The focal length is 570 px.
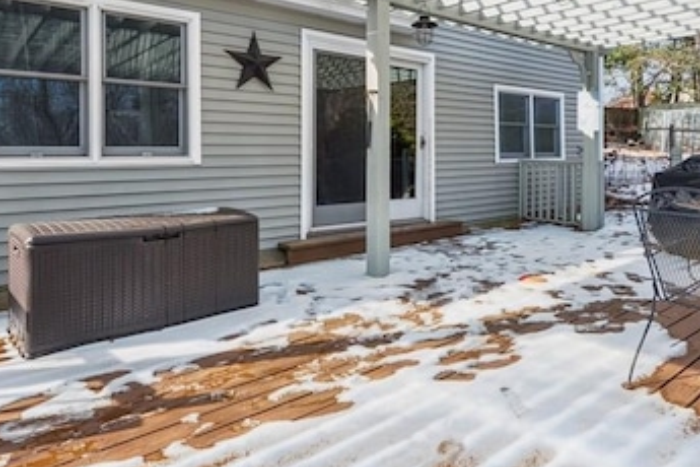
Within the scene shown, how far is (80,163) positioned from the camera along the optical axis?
4.41 m

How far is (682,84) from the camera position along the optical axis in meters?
19.2

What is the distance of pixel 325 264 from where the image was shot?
5638 mm

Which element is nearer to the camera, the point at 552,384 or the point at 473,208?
the point at 552,384

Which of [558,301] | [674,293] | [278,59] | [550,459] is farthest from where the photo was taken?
[278,59]

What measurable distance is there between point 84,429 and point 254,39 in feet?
12.2

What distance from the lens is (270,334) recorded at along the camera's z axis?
144 inches

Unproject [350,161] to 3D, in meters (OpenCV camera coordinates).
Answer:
(0.01, -0.81, 6.23)

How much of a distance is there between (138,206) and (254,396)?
8.34 feet

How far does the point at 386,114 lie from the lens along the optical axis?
4836 millimetres

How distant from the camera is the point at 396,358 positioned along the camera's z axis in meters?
3.21

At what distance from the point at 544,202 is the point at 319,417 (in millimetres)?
6266

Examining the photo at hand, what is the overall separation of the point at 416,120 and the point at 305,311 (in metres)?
3.52

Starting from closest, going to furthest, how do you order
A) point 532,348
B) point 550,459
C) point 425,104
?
1. point 550,459
2. point 532,348
3. point 425,104

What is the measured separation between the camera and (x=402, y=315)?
397 centimetres

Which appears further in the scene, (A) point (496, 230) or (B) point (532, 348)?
(A) point (496, 230)

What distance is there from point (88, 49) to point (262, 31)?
5.20ft

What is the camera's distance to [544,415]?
8.34 feet

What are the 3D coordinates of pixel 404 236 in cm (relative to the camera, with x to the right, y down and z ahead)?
(64, 1, 650)

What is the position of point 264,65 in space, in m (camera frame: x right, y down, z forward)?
(-0.80, -1.60, 5.29)

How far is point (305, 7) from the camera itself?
530 centimetres

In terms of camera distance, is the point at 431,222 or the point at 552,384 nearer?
the point at 552,384

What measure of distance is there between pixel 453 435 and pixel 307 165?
3808 millimetres
